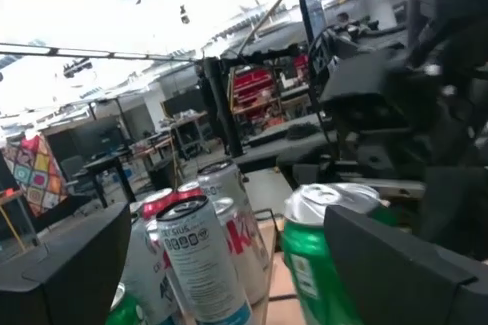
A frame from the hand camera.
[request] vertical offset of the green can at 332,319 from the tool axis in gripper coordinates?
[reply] The up/down move of the end effector in its own frame that lines it up with the green can at 332,319 is 8.8 cm down.
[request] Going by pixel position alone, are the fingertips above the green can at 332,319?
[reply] Yes.
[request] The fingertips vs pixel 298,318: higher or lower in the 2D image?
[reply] The fingertips are higher in the 2D image.
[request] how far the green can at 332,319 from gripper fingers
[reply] From the fingertips, the distance to the green can at 332,319 comes to 11.6 cm.
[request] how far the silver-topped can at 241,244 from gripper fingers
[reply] From the fingertips, the distance to the silver-topped can at 241,244 comes to 27.1 cm.
